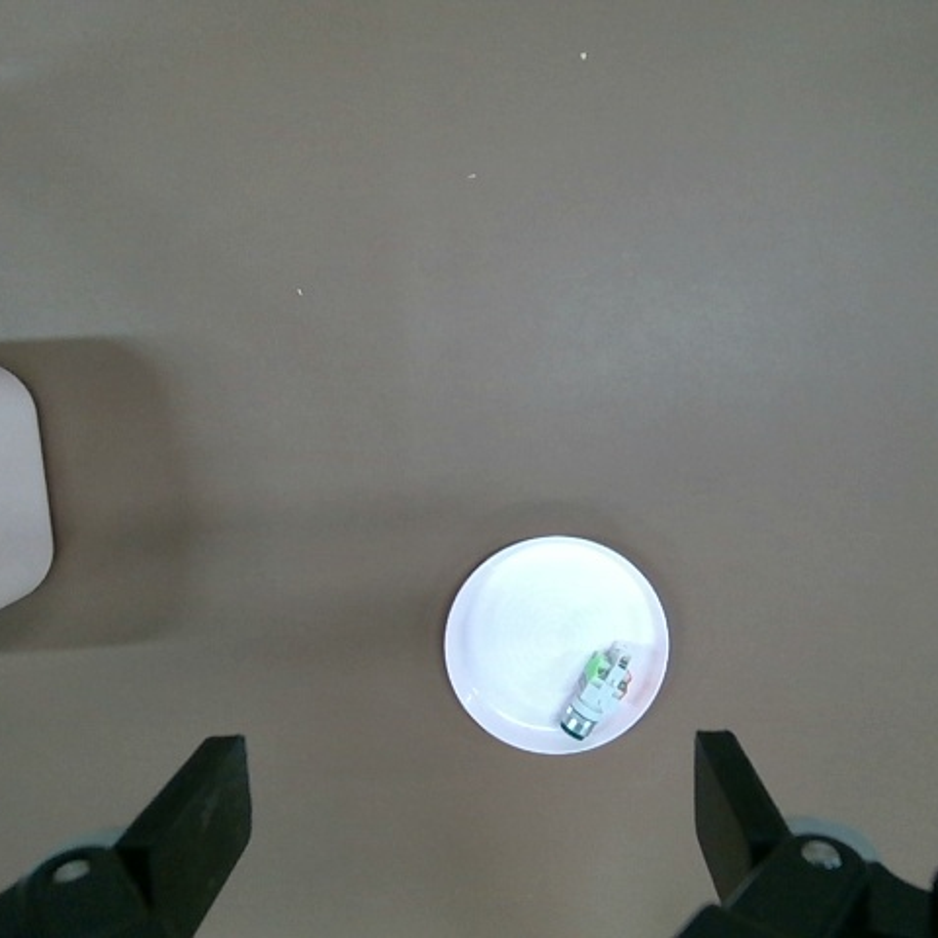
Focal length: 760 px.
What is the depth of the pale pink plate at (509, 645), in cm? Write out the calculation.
Real span ≈ 18.6 cm
Edge pixels: (444, 645), (669, 645)
Span in pixels = 669 − 444 = 225 px
Distance = focal length × real span ÷ span in pixels = 760 × 18.6 ÷ 225 = 62.8 cm
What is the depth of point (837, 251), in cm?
60.9
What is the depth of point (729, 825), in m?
0.124
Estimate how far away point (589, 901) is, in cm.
66.1
